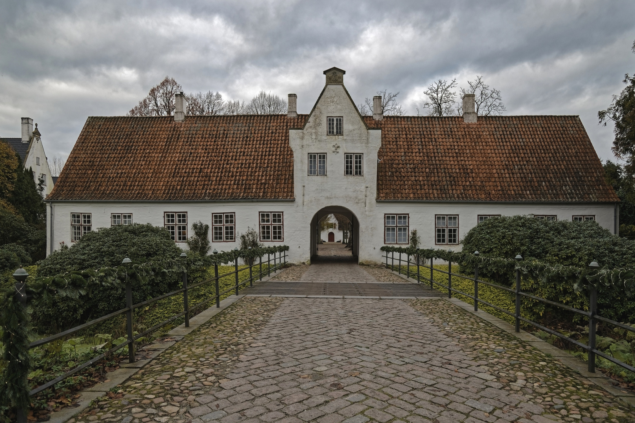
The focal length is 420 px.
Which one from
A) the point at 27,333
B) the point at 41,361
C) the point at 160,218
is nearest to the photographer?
the point at 27,333

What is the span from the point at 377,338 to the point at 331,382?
2175 millimetres

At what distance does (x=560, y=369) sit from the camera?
17.7 ft

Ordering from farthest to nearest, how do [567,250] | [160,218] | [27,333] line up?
[160,218] → [567,250] → [27,333]

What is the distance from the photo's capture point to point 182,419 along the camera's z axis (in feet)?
12.9

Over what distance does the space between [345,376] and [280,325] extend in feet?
9.94

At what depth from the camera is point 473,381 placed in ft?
16.2

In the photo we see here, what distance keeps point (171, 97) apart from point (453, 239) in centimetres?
2904

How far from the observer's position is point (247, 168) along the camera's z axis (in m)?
24.8

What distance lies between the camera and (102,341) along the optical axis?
27.5ft

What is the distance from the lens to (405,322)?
26.9ft

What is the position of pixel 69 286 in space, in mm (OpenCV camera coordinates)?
(-2642, 796, 4492)

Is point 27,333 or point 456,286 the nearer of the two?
point 27,333

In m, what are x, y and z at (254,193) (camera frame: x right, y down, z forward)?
(-3.56, -1.00, 23.72)

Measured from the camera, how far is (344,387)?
4.71m

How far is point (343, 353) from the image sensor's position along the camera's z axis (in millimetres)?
6062

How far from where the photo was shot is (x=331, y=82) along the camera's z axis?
2359 cm

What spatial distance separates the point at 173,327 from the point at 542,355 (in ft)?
26.7

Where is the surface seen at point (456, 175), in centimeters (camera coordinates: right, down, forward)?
(801, -207, 2436)

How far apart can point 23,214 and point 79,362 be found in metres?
34.9

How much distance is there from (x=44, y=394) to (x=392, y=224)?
2061 cm

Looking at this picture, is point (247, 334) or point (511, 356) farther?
point (247, 334)

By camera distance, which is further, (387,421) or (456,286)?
(456,286)
